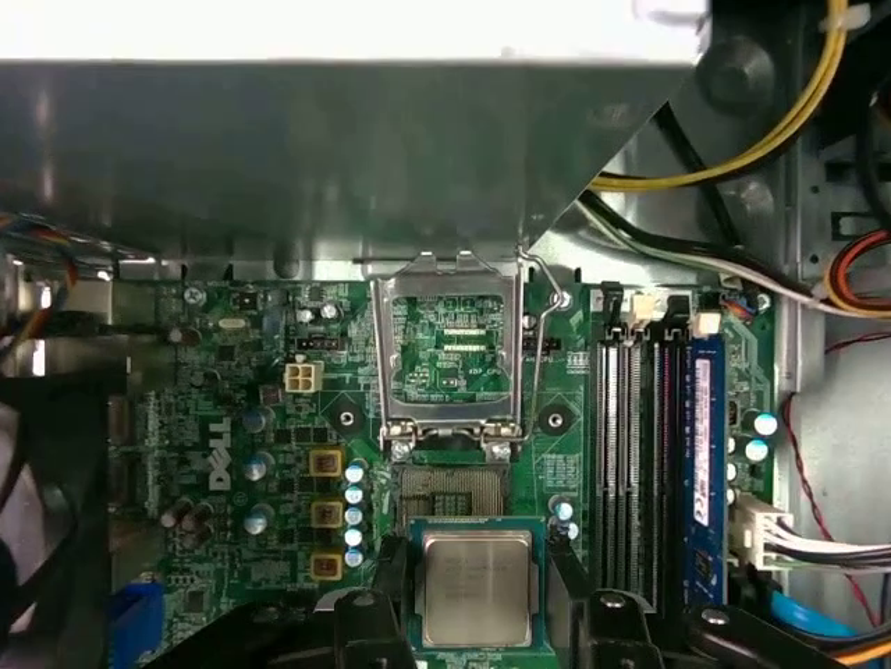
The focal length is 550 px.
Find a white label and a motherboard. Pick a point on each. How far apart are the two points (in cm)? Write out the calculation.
White label: pixel (703, 365), depth ≈ 17.9 cm
Motherboard: pixel (261, 467), depth ≈ 19.1 cm
Difference across the image ≈ 15.3 cm
Depth difference = 19.1 − 17.9 = 1.2 cm
Total distance = √(difference across the image² + depth difference²) = √(15.3² + 1.2²) = 15.3 cm
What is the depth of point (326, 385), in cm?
20.0
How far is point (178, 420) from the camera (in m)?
0.199
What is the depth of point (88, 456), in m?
0.143
